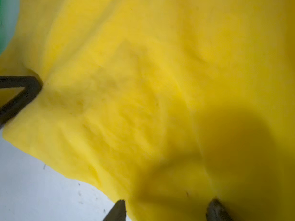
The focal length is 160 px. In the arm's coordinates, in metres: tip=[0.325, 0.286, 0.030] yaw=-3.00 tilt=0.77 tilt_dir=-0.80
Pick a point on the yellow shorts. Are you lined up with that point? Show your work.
Yellow shorts: at (212, 74)
Where the gripper would land if lowered straight down: (173, 202)
Error right in the picture ≈ 0.029 m
Error up in the picture ≈ 0.071 m
Picture right, in the arm's axes = (cos(yaw), sin(yaw)) = (cos(-3.00), sin(-3.00)) = (-0.990, -0.141)
Picture up, in the arm's axes = (-sin(yaw), cos(yaw)) = (0.141, -0.990)
Move = error right * picture right + error up * picture up = 0.029 * (-0.990, -0.141) + 0.071 * (0.141, -0.990) = (-0.019, -0.074) m
Target = tip + move = (0.325, 0.286) + (-0.019, -0.074) = (0.306, 0.212) m
Distance to move = sqrt((-0.019)^2 + (-0.074)^2) = 0.076 m
Lined up (within 0.02 m)? 0.076 >= 0.02, so no
